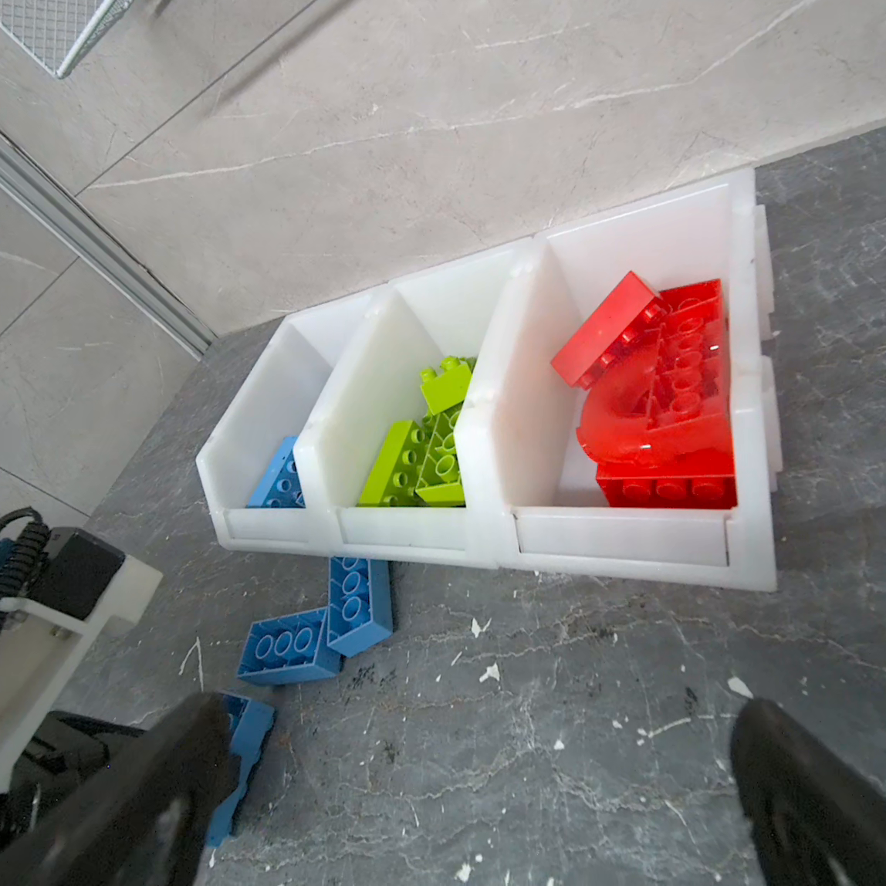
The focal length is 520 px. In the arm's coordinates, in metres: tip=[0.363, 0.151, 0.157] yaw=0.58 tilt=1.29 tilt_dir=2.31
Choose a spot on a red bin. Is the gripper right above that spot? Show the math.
Red bin: pixel (623, 536)
Spot straight below the gripper: (667, 844)
Error right in the picture ~ 0.015 m (as if seen from straight overhead; perspective puts the point's pixel left of the landing spot)
Error up in the picture ~ 0.091 m
Picture right, in the arm's axes = (cos(yaw), sin(yaw)) = (cos(0.58), sin(0.58)) = (0.836, 0.548)
Picture up, in the arm's axes = (-sin(yaw), cos(yaw)) = (-0.548, 0.836)
Move = error right * picture right + error up * picture up = 0.015 * (0.836, 0.548) + 0.091 * (-0.548, 0.836) = (-0.037, 0.084) m
Goal = tip + move = (0.363, 0.151) + (-0.037, 0.084) = (0.326, 0.235) m
Length of the move = sqrt((-0.037)**2 + 0.084**2) = 0.092 m
Lined up (within 0.02 m)? 0.092 >= 0.02, so no
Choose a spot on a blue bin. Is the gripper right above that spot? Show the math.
Blue bin: pixel (252, 409)
Spot straight below the gripper: (667, 844)
Error right in the picture ~ -0.238 m
Error up in the picture ~ 0.265 m
Picture right, in the arm's axes = (cos(yaw), sin(yaw)) = (cos(0.58), sin(0.58)) = (0.836, 0.548)
Picture up, in the arm's axes = (-sin(yaw), cos(yaw)) = (-0.548, 0.836)
Move = error right * picture right + error up * picture up = -0.238 * (0.836, 0.548) + 0.265 * (-0.548, 0.836) = (-0.344, 0.091) m
Goal = tip + move = (0.363, 0.151) + (-0.344, 0.091) = (0.019, 0.242) m
Length of the move = sqrt((-0.344)**2 + 0.091**2) = 0.356 m
Lined up (within 0.02 m)? 0.356 >= 0.02, so no
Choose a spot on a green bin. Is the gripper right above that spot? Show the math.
Green bin: pixel (383, 363)
Spot straight below the gripper: (667, 844)
Error right in the picture ~ -0.113 m
Error up in the picture ~ 0.249 m
Picture right, in the arm's axes = (cos(yaw), sin(yaw)) = (cos(0.58), sin(0.58)) = (0.836, 0.548)
Picture up, in the arm's axes = (-sin(yaw), cos(yaw)) = (-0.548, 0.836)
Move = error right * picture right + error up * picture up = -0.113 * (0.836, 0.548) + 0.249 * (-0.548, 0.836) = (-0.231, 0.146) m
Goal = tip + move = (0.363, 0.151) + (-0.231, 0.146) = (0.132, 0.297) m
Length of the move = sqrt((-0.231)**2 + 0.146**2) = 0.273 m
Lined up (within 0.02 m)? 0.273 >= 0.02, so no
